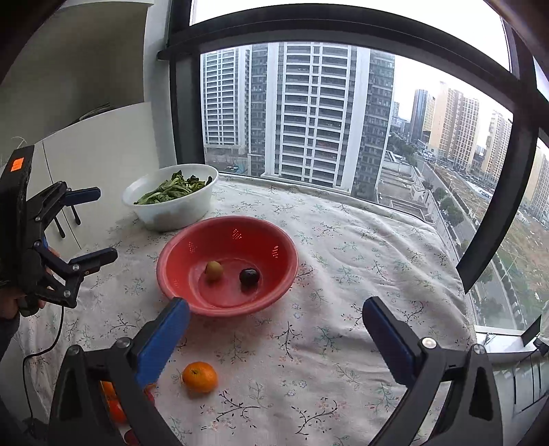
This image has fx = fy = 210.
Give me the range from the camera to the orange located at x=200, y=376. A rough figure will do. -> Somewhere near 17 cm.
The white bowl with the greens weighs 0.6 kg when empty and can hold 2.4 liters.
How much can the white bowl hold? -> The white bowl can hold 2.4 liters.
How far from the camera would you say the cloth located at x=343, y=274 is? A rough figure will do. -> About 33 cm from the camera.
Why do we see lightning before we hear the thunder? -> Light travels much faster than sound, so the flash reaches us first.
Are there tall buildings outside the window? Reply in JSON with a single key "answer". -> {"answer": "yes"}
Tell me the distance from the camera to the yellow-green fruit located at x=214, y=270. A rough figure will do. -> Roughly 30 cm from the viewpoint.
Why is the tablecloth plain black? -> It isn't; it's whitish with a branch pattern.
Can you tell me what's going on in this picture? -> A gripper camera looks over a table by a big window, with a red bowl holding two small round items, a white bowl of leafy greens and some orange and red produce on a floral cloth, while another gripper is held at the left and high-rises stand outside.
What distance separates the spot at x=207, y=401 from the camera? A rough figure will do. -> It's 17 cm away.
